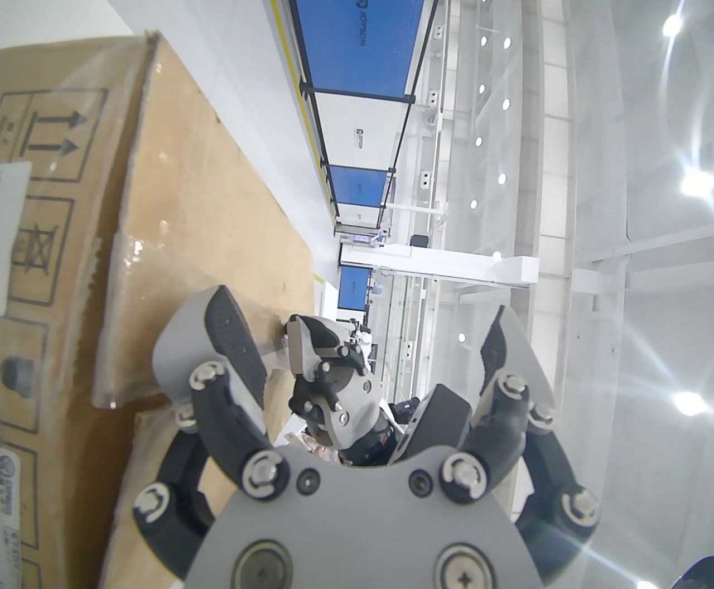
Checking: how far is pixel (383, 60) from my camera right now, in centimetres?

About 217.3 cm.

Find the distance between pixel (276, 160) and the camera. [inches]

Pixel (276, 160) sits about 89.8 in away.

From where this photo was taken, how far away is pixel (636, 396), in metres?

Somewhere near 3.036 m.

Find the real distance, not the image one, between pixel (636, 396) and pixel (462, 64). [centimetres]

It's about 714.5 cm.

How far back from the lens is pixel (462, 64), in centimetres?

The depth is 578.3 cm.

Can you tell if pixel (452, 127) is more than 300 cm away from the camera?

yes

